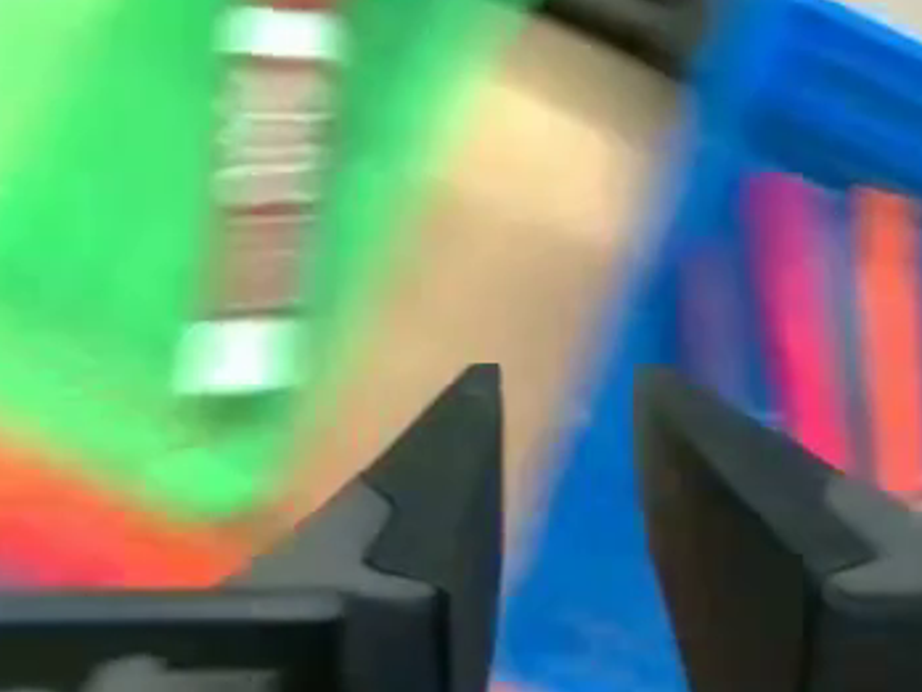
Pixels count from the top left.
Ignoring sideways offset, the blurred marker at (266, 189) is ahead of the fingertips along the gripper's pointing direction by 10 centimeters.
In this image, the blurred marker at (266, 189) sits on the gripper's left.
